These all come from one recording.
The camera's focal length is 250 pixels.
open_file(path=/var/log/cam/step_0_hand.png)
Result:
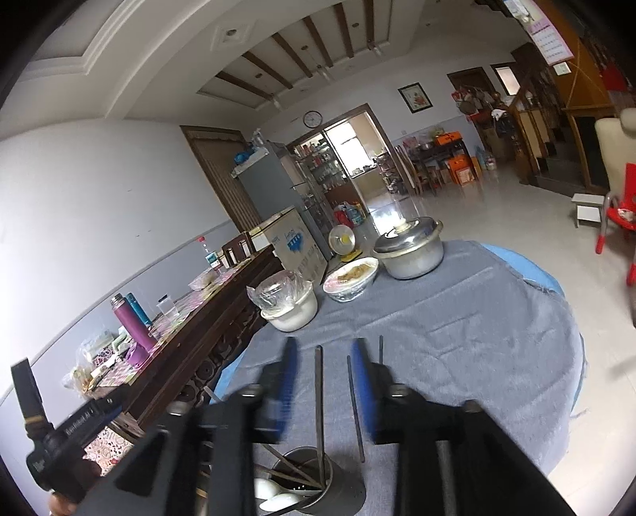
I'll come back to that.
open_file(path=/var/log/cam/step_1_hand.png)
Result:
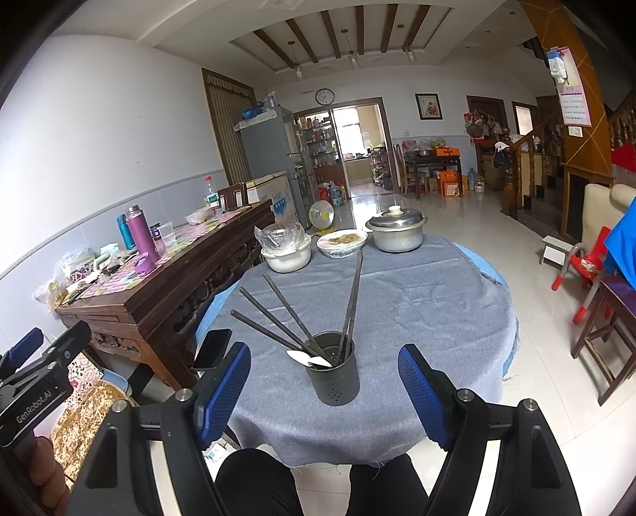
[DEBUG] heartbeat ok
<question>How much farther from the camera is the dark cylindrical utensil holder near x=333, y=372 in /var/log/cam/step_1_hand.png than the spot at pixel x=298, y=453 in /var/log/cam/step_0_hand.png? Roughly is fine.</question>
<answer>3 inches</answer>
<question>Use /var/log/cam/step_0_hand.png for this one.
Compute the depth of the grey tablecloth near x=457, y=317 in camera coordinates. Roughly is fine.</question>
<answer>16 inches</answer>
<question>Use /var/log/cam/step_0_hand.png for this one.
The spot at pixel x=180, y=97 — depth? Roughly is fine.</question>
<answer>70 inches</answer>
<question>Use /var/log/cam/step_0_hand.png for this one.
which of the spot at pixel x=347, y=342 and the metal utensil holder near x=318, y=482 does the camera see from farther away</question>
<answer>The spot at pixel x=347, y=342</answer>
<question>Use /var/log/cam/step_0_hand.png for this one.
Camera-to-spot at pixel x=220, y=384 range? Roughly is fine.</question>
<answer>24 inches</answer>
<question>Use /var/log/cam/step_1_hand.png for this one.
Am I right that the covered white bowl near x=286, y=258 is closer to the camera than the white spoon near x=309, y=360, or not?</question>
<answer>Nope</answer>
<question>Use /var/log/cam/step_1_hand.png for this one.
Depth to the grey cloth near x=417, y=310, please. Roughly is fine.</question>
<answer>20 inches</answer>
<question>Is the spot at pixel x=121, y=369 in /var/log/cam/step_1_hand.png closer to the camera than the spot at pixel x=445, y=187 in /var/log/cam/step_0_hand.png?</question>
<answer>Yep</answer>
